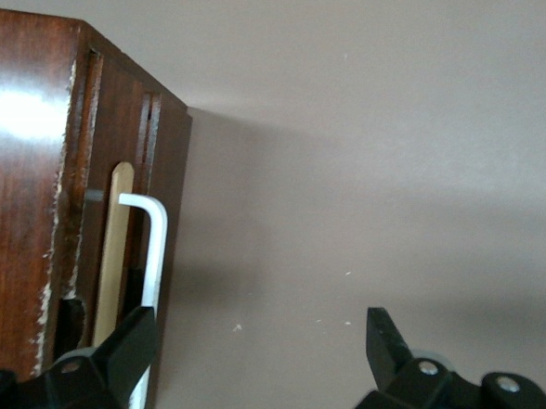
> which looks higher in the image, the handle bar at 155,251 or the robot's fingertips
the handle bar at 155,251
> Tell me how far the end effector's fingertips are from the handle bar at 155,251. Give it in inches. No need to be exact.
~4 inches
